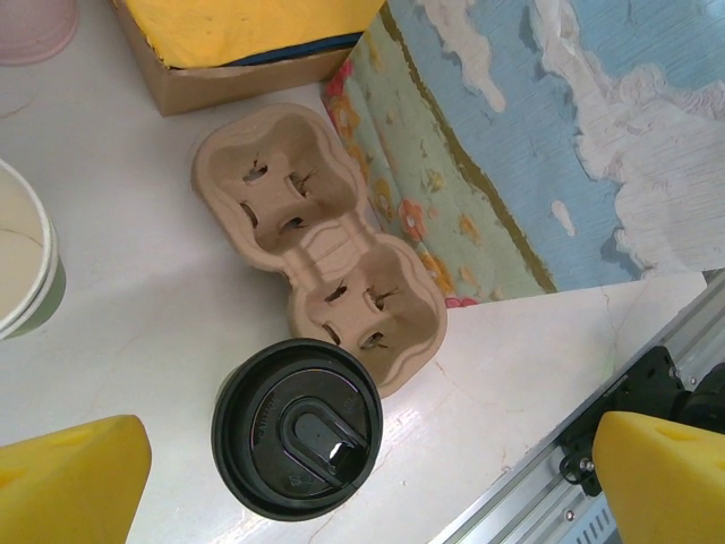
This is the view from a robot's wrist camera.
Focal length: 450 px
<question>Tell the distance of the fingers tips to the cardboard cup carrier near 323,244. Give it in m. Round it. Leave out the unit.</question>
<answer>0.22</answer>
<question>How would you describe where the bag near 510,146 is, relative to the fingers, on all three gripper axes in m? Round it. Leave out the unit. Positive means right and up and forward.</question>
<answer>(+0.08, +0.03, +0.18)</answer>
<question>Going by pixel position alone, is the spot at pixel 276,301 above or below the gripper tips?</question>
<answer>above</answer>
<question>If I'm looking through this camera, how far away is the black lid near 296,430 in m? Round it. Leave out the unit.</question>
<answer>0.21</answer>
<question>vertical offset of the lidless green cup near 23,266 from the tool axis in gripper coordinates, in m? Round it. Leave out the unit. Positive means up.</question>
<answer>-0.04</answer>
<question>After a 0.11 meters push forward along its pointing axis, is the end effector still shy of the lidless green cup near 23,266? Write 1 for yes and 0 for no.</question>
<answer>1</answer>
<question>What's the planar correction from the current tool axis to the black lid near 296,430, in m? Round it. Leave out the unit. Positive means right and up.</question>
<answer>(-0.03, -0.09)</answer>
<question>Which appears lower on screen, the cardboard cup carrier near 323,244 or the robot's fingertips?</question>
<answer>the robot's fingertips</answer>
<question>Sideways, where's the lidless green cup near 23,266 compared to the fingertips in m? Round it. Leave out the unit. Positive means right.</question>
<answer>-0.20</answer>
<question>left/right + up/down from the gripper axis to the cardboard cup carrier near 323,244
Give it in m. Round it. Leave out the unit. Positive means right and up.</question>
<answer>(-0.03, -0.04)</answer>
